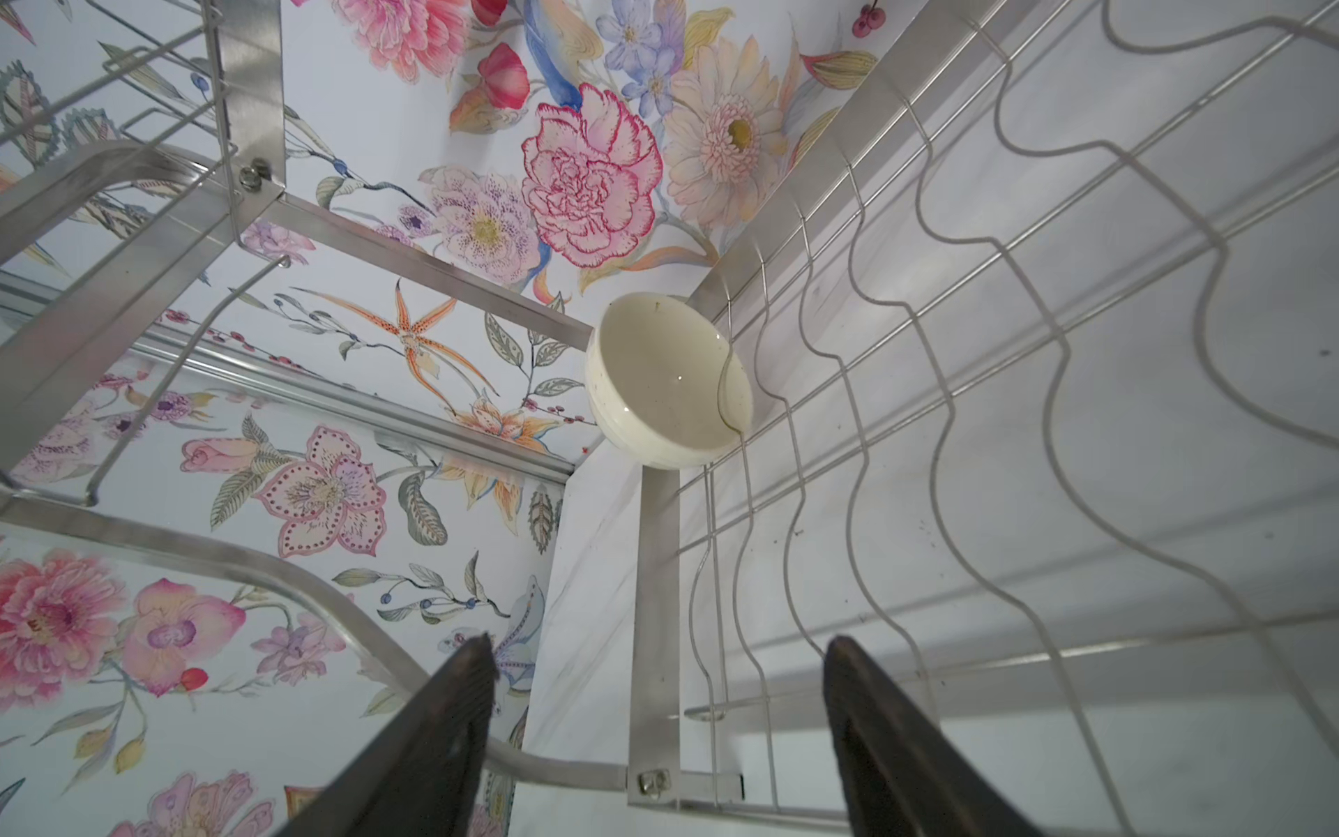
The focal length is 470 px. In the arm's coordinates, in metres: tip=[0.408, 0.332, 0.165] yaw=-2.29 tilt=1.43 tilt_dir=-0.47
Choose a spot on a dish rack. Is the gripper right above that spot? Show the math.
Dish rack: pixel (1057, 196)
Going straight down, the gripper lands at: (1063, 749)
Error right in the picture ≈ 0.109 m
Error up in the picture ≈ 0.164 m
Picture right, in the arm's axes = (cos(yaw), sin(yaw)) = (cos(-2.29), sin(-2.29)) = (-0.659, -0.752)
Picture up, in the arm's axes = (-sin(yaw), cos(yaw)) = (0.752, -0.659)
Move = error right × picture right + error up × picture up = 0.109 × (-0.659, -0.752) + 0.164 × (0.752, -0.659) = (0.051, -0.190) m
Target = tip + move = (0.408, 0.332) + (0.051, -0.190) = (0.459, 0.142) m
Distance to move = √(0.051² + (-0.190)²) = 0.197 m
Lined up (within 0.02 m)? 0.197 ≥ 0.02, so no
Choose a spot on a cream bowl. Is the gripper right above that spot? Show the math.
Cream bowl: pixel (657, 353)
Going straight down, the gripper lands at: (1063, 749)
Error right in the picture ≈ -0.079 m
Error up in the picture ≈ 0.216 m
Picture right, in the arm's axes = (cos(yaw), sin(yaw)) = (cos(-2.29), sin(-2.29)) = (-0.659, -0.752)
Picture up, in the arm's axes = (-sin(yaw), cos(yaw)) = (0.752, -0.659)
Move = error right × picture right + error up × picture up = -0.079 × (-0.659, -0.752) + 0.216 × (0.752, -0.659) = (0.214, -0.083) m
Target = tip + move = (0.408, 0.332) + (0.214, -0.083) = (0.622, 0.249) m
Distance to move = √(0.214² + (-0.083)²) = 0.230 m
Lined up (within 0.02 m)? 0.230 ≥ 0.02, so no
